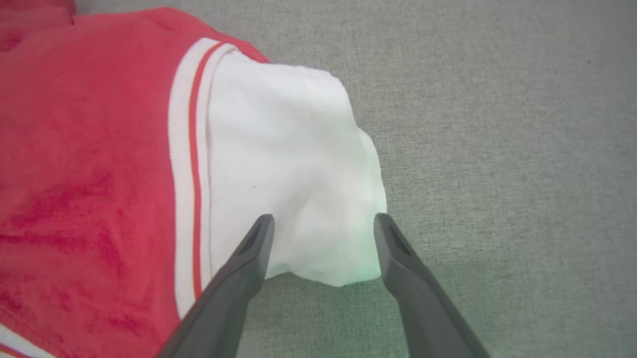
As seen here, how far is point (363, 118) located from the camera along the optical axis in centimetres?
14.5

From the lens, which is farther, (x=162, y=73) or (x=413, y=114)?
(x=413, y=114)

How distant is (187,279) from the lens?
4.51 inches

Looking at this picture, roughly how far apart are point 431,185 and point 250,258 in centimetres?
10.3

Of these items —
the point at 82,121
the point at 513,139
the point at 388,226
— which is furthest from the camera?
the point at 513,139

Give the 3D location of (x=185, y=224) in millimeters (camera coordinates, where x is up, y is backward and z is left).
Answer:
(-23, -117, 63)

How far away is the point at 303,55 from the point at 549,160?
0.16 metres

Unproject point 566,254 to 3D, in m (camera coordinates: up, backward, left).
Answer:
(-0.042, -0.125, -0.133)

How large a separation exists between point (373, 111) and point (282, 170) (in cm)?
6.9

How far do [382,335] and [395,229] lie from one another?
6.7 cm

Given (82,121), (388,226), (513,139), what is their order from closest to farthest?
(388,226) → (82,121) → (513,139)

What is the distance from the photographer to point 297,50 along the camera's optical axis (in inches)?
6.34

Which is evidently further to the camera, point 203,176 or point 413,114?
point 413,114

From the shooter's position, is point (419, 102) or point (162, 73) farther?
point (419, 102)

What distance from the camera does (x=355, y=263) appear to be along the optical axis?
0.372ft

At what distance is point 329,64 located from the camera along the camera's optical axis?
157mm

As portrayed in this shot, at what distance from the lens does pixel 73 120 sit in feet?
0.37

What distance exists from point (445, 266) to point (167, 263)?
136 mm

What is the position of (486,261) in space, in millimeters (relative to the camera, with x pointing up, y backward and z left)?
(-44, -126, -88)

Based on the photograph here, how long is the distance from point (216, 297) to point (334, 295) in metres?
0.08

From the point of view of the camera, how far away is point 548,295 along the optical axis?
4.79 inches

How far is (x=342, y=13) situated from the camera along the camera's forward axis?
0.561 ft

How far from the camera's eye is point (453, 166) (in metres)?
0.14
